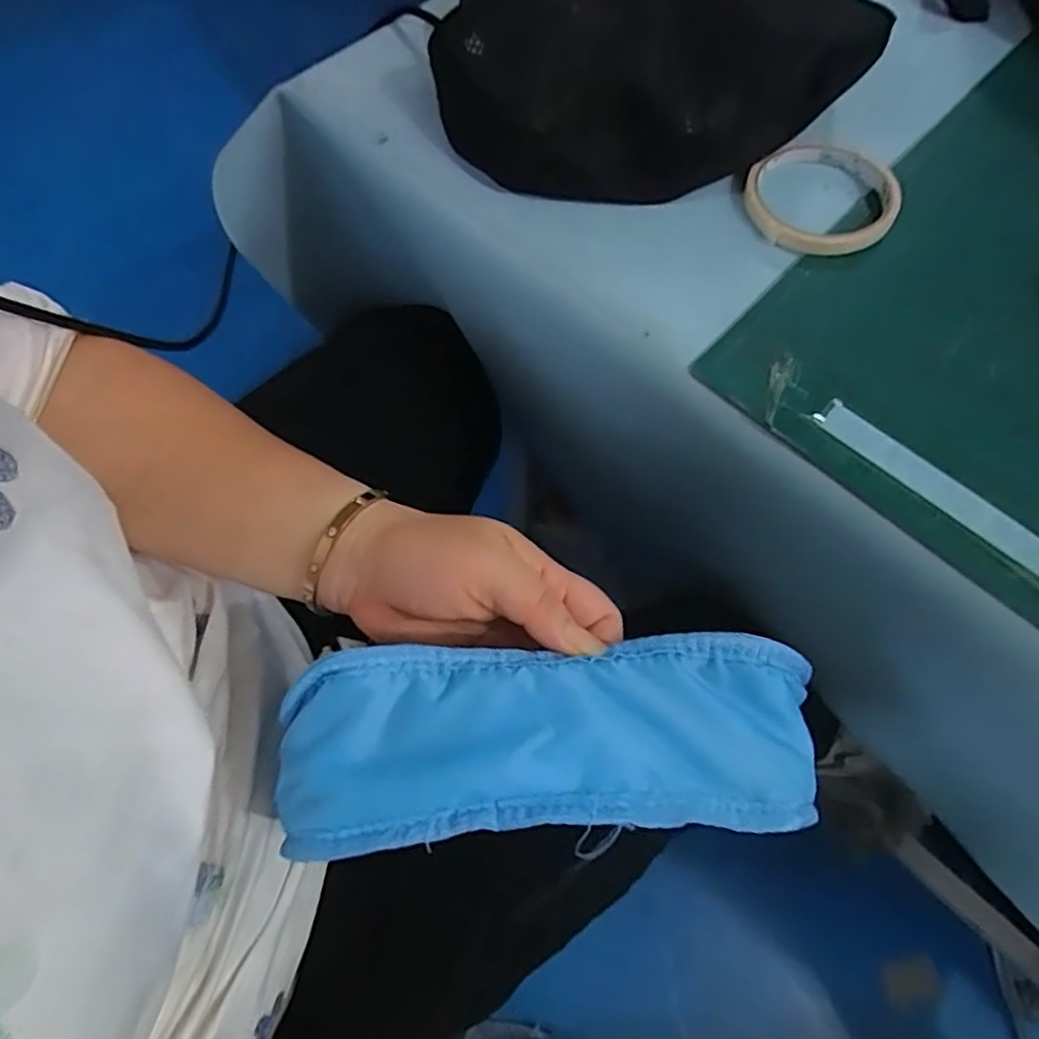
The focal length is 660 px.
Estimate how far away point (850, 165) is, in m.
0.393
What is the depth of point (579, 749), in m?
0.243
